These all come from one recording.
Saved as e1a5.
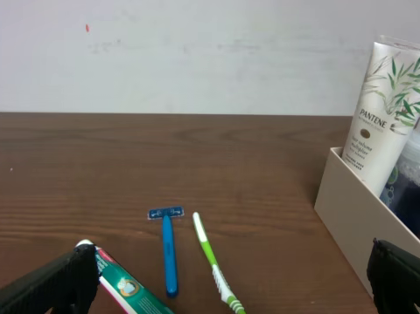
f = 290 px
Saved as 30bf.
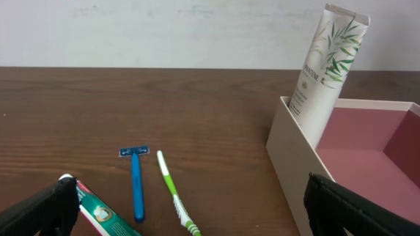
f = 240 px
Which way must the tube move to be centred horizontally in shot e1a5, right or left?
left
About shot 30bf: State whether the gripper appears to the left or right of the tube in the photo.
left
